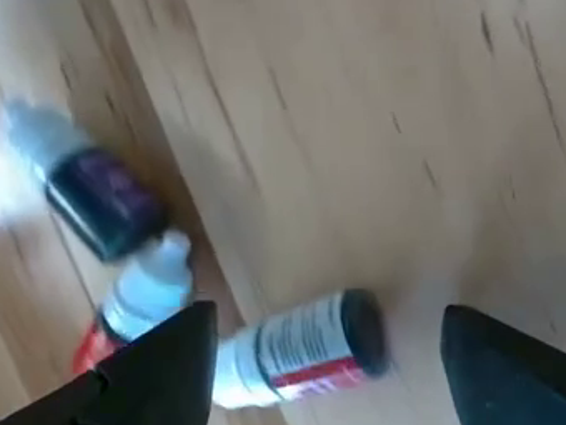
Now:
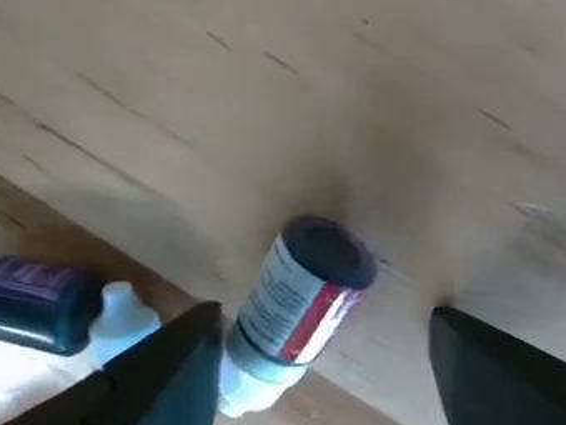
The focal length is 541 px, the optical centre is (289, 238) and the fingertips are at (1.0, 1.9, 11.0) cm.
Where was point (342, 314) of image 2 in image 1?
[340, 384]
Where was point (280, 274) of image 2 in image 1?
[322, 322]
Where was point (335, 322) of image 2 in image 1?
[331, 386]
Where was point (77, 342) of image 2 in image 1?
[118, 255]
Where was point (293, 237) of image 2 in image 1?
[349, 303]
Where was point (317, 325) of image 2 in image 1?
[316, 378]
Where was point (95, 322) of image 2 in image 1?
[144, 251]
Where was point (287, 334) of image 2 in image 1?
[291, 367]
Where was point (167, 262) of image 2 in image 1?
[227, 245]
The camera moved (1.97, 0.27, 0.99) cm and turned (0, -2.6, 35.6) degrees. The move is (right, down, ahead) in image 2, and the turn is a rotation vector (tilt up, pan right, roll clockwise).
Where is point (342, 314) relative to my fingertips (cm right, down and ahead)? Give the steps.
Match in image 1: (340, 384)
Lens distortion: small
Corrected for the turn = (340, 384) rotated by (0, 2.6, -35.6) degrees = (440, 320)
Disparity in x = 440 - 342 = 98 px
Pixels from centre = 440 - 289 = 151 px
Depth = (focal length * move right - pixels from centre * move ahead) / disparity = (541 * 1.97 - 151 * 0.99) / 98 = (1065.77 - 149.49) / 98 = 916.28 / 98 = 9.3 cm
Right of the camera = (x - centre x) * depth / focal length = (342 - 289) * 9.3 / 541 = 0.9 cm
Down from the camera = (y - centre y) * depth / focal length = (314 - 238) * 9.3 / 541 = 1.3 cm
From the fingertips = (right, down, depth) - fingertips = (0.9, 1.3, 9.3) - (1.0, 1.9, 11.0) = (-0.1, -0.6, -1.7) cm
If I closed now, would that point be between the fingertips? maybe
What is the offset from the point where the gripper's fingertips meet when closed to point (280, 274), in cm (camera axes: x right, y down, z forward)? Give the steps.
Match in image 1: (322, 322)
Lens distortion: small
Corrected for the turn = (322, 322) rotated by (0, 2.6, -35.6) degrees = (388, 280)
Disparity in x = 388 - 280 = 108 px
Pixels from centre = 388 - 289 = 99 px
Depth = (focal length * move right - pixels from centre * move ahead) / disparity = (541 * 1.97 - 99 * 0.99) / 108 = (1065.77 - 98.01) / 108 = 967.76 / 108 = 9.0 cm
Right of the camera = (x - centre x) * depth / focal length = (280 - 289) * 9.0 / 541 = -0.1 cm
Down from the camera = (y - centre y) * depth / focal length = (274 - 238) * 9.0 / 541 = 0.6 cm
From the fingertips = (right, down, depth) - fingertips = (-0.1, 0.6, 9.0) - (1.0, 1.9, 11.0) = (-1.1, -1.3, -2.0) cm
If I closed now, would that point be between the fingertips? no
